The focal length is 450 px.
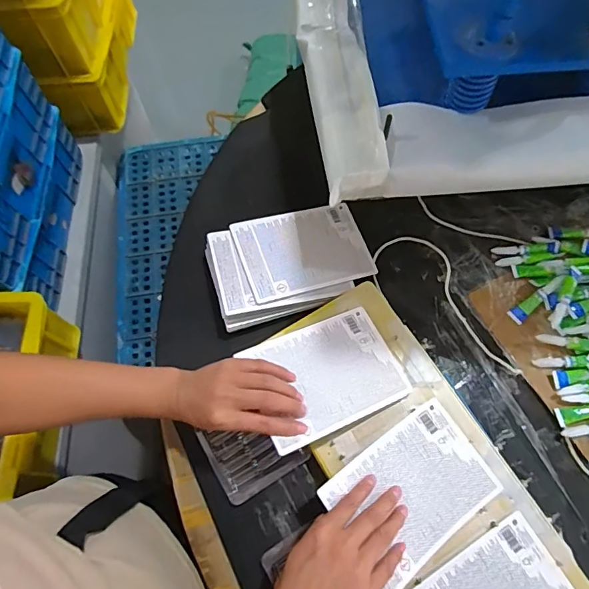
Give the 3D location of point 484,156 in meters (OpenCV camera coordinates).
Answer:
(0.199, -0.144, 0.471)

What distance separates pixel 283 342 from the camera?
1.632ft

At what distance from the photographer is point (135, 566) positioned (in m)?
0.395

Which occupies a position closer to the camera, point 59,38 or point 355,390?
point 355,390

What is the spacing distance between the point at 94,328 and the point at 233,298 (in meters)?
0.495

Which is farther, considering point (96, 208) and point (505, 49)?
point (96, 208)

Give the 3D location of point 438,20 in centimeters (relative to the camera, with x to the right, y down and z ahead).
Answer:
(14.2, -27.1, 44.4)

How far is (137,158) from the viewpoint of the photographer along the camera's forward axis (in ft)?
3.516

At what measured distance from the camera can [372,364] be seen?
1.663 feet

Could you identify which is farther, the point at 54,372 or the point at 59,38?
the point at 59,38

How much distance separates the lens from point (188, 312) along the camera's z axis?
0.583 meters

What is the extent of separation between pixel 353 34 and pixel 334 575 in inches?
22.08

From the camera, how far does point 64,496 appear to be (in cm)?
43.6

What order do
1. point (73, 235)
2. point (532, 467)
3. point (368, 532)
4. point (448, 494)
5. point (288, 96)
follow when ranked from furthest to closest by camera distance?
point (73, 235) > point (288, 96) > point (532, 467) > point (448, 494) > point (368, 532)

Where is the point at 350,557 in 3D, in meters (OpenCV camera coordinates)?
(0.049, 0.228, 0.390)

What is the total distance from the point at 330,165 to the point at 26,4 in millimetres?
556

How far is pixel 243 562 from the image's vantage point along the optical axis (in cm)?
47.9

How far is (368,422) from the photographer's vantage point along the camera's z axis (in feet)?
1.640

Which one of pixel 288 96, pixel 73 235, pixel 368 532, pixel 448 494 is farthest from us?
pixel 73 235

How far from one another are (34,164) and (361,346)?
0.606 meters

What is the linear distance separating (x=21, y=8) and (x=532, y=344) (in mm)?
861

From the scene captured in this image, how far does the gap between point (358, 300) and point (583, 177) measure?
0.275 meters

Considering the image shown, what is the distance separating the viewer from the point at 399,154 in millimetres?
469
